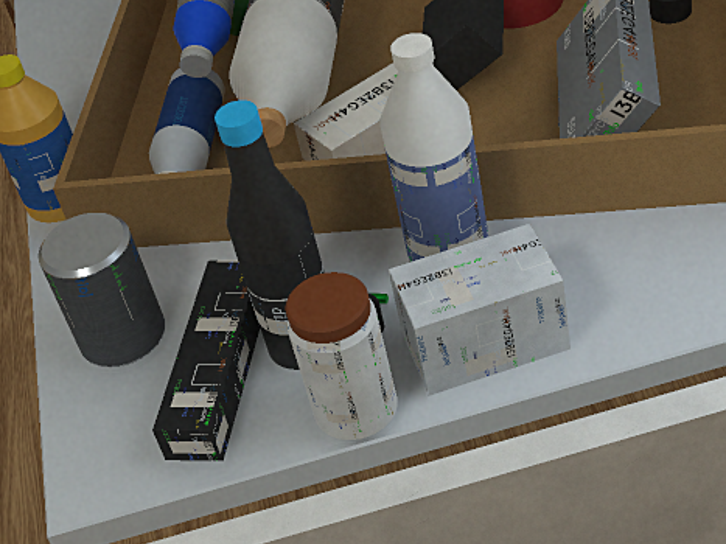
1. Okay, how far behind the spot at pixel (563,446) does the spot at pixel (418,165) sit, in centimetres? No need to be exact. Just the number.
35
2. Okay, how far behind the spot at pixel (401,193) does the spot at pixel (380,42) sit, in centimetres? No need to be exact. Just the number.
31
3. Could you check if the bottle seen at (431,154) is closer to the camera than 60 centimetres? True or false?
False
